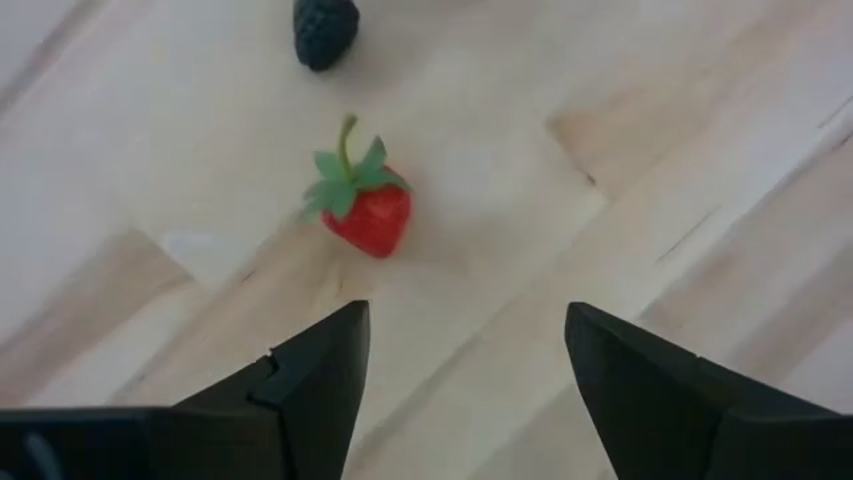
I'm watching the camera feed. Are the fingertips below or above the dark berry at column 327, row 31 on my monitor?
The fingertips appear below the dark berry at column 327, row 31 in the photo.
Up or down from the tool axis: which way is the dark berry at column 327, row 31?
It's up in the gripper's frame.
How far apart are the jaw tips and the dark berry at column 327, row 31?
About 0.106 meters straight-line.
